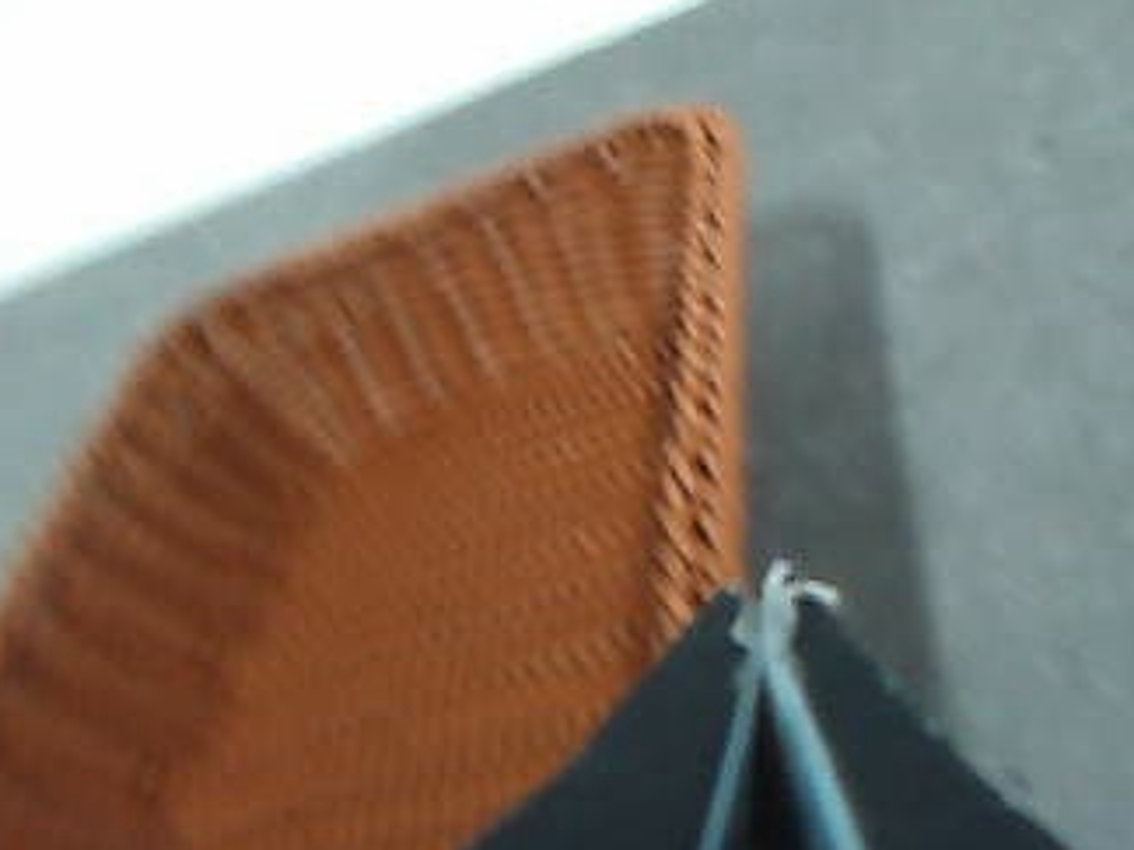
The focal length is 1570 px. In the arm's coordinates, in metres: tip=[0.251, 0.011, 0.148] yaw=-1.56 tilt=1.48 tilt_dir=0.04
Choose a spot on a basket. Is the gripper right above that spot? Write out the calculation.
Basket: at (407, 536)
Spot straight below the gripper: below the picture
Gap right in the picture: about -0.150 m
Gap up in the picture: about 0.252 m
Picture right, in the arm's axes = (cos(yaw), sin(yaw)) = (cos(-1.56), sin(-1.56)) = (0.011, -1.000)
Picture up, in the arm's axes = (-sin(yaw), cos(yaw)) = (1.000, 0.011)
Move = gap right * picture right + gap up * picture up = -0.150 * (0.011, -1.000) + 0.252 * (1.000, 0.011) = (0.250, 0.153) m
Goal = tip + move = (0.251, 0.011) + (0.250, 0.153) = (0.501, 0.164) m
Distance to move = sqrt(0.250^2 + 0.153^2) = 0.293 m
Lined up (within 0.02 m)? 0.293 >= 0.02, so no
